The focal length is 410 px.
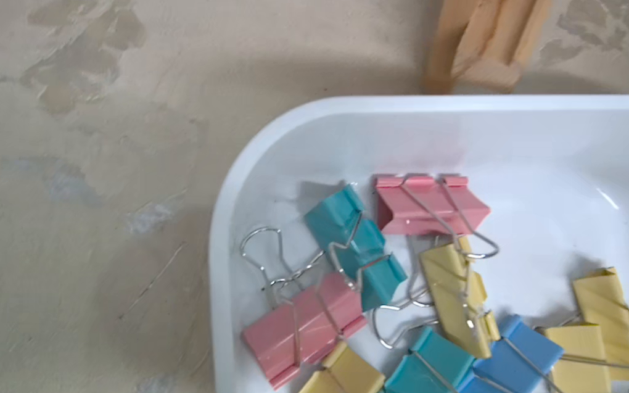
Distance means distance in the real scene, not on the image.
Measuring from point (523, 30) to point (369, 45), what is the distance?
0.245 ft

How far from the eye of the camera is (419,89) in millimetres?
224

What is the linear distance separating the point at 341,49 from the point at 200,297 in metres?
0.134

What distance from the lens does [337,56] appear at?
21.7 cm

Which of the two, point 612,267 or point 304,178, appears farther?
point 612,267

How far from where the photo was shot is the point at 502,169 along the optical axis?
0.698 ft

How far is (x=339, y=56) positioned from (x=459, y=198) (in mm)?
90

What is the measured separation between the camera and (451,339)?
0.625ft

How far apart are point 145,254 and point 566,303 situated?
21.4cm

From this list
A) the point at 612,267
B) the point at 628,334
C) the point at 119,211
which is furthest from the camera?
the point at 612,267

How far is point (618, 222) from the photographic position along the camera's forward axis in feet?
0.776

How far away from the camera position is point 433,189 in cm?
19.9

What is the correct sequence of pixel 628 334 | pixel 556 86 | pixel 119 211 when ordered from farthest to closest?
1. pixel 556 86
2. pixel 628 334
3. pixel 119 211

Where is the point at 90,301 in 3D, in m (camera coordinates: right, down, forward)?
(-0.092, 0.041, 0.167)

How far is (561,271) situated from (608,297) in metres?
0.024

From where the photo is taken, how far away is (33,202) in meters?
0.171

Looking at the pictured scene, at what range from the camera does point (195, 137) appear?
0.192 m

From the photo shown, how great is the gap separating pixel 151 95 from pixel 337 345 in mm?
133

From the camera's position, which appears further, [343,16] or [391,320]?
[343,16]

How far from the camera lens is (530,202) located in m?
0.225

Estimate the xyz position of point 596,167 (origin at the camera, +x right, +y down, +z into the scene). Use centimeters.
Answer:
(15.1, -1.4, 22.4)

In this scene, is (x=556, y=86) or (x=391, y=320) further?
(x=556, y=86)

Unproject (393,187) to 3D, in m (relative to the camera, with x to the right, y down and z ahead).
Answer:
(0.037, -0.003, 0.197)
